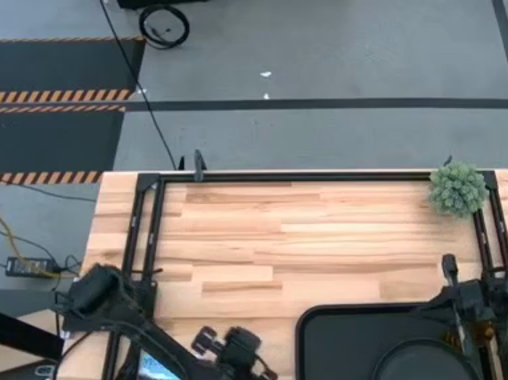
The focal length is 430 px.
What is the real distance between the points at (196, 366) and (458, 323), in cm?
44.0
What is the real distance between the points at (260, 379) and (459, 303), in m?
0.404
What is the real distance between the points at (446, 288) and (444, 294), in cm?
1.3
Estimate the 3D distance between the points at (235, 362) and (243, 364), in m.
0.016
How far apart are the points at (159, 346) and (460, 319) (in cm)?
49.9
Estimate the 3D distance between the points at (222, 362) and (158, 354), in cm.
16.9
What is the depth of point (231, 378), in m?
0.675
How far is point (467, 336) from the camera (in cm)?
70.1
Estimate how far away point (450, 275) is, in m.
0.767
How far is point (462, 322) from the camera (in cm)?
72.3
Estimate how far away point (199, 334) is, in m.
0.836
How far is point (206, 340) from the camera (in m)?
0.836
